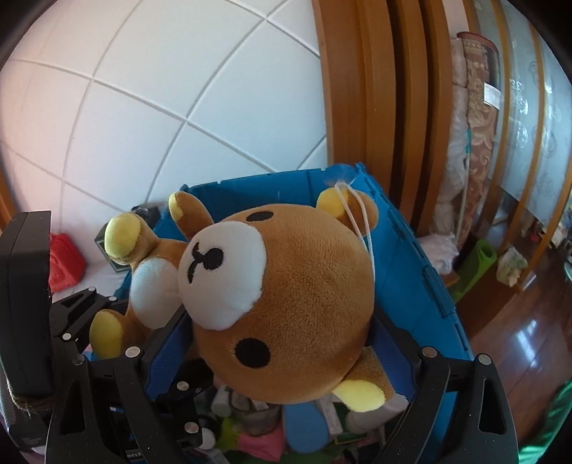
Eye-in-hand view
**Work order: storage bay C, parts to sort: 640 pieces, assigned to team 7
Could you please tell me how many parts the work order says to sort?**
640 pieces

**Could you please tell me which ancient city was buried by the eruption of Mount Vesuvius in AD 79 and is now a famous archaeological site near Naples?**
The city was Pompeii, although nearby Herculaneum was buried in the same eruption.

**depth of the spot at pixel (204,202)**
481 mm

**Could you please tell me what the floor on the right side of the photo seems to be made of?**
Shiny brown wood or wood-look flooring

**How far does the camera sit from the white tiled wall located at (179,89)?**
487 mm

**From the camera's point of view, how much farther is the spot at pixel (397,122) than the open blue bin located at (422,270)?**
344 mm

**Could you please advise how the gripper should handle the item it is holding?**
Hold it gently but securely, and lift it slowly so that its limbs don't snag on anything nearby.

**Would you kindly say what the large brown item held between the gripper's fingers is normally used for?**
It is a stuffed toy, normally used for play, cuddling or decoration.

